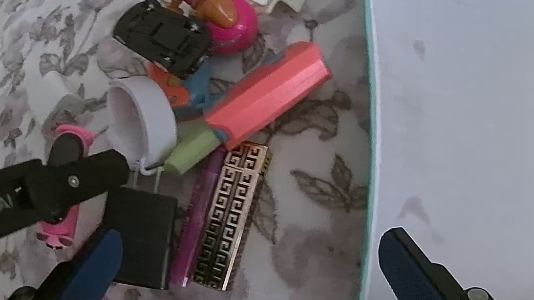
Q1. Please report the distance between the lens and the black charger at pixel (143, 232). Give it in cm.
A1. It's 14.8 cm away.

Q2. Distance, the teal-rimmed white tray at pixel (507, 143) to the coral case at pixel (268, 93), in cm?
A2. About 14.0 cm, straight-line.

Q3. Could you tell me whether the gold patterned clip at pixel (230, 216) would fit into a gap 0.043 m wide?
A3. Yes.

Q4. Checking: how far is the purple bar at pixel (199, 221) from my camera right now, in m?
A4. Maybe 0.160 m.

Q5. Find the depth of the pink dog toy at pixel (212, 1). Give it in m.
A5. Its depth is about 0.169 m.

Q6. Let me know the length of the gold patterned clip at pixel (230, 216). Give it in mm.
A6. Approximately 79 mm.

